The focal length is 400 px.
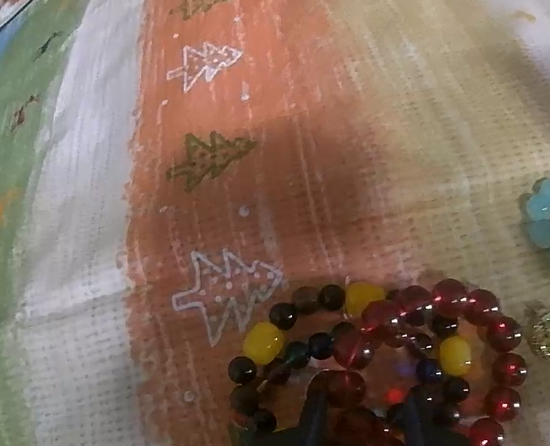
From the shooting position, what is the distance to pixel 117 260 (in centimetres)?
16.2

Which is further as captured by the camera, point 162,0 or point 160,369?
point 162,0

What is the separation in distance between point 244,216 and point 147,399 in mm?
80

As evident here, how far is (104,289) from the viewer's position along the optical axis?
157 millimetres

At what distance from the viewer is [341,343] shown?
124mm

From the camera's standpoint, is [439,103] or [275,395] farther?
[439,103]

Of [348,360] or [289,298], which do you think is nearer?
[348,360]

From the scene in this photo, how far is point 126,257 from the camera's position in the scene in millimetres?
162

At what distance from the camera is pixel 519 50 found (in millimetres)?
174

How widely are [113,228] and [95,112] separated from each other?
0.087 meters

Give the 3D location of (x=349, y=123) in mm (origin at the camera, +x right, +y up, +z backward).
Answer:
(31, 45, -169)

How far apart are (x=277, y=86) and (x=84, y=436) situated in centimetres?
17.9

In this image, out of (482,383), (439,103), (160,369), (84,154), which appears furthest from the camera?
(84,154)

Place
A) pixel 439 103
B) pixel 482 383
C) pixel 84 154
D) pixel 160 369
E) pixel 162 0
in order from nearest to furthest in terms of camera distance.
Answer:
pixel 482 383 < pixel 160 369 < pixel 439 103 < pixel 84 154 < pixel 162 0

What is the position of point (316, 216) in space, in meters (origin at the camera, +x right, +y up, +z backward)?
(0.016, 0.003, -0.152)

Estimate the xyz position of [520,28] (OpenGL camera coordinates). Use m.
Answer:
(0.134, 0.126, -0.183)

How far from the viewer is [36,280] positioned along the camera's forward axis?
0.554 feet

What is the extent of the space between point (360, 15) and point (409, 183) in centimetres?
12.1

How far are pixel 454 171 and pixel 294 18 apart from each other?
135mm

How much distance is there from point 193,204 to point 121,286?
4.5 centimetres

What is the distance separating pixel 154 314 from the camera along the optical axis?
0.485 ft

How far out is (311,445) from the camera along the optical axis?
0.270 feet

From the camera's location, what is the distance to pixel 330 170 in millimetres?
160
